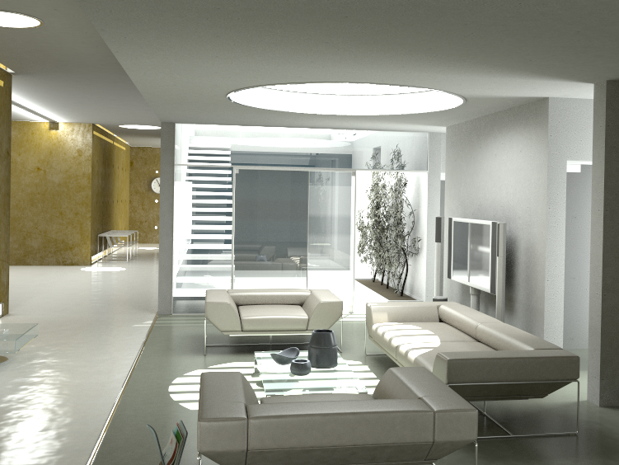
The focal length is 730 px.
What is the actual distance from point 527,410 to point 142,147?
21.0 meters

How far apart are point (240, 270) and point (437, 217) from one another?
2.94 m

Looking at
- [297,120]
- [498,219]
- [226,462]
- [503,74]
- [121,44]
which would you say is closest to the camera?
[226,462]

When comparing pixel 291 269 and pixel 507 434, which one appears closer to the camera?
pixel 507 434

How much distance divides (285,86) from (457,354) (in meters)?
4.32

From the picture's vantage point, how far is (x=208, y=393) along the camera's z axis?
4.18m

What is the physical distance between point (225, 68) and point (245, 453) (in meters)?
3.17

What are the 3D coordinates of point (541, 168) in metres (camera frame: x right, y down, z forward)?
(2.28, -0.63, 7.07)

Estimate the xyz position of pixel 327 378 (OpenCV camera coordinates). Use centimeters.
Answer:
(15, 120, 606)

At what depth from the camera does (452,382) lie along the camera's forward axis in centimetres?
514

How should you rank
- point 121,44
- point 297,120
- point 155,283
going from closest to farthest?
point 121,44
point 297,120
point 155,283

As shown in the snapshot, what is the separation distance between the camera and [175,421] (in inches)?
219

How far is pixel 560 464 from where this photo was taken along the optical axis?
469cm

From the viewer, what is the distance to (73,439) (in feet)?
17.0

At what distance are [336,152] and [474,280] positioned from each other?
330 cm

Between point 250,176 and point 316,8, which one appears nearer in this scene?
point 316,8

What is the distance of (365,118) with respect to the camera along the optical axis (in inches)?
361

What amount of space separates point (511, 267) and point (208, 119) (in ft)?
14.8

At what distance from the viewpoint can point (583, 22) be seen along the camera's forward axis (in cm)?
399

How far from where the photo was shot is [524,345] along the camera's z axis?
5.63m

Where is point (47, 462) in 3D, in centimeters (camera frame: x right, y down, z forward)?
(-164, 144, 474)

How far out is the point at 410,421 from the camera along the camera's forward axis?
3.85 m

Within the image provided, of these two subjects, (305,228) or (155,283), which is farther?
(155,283)
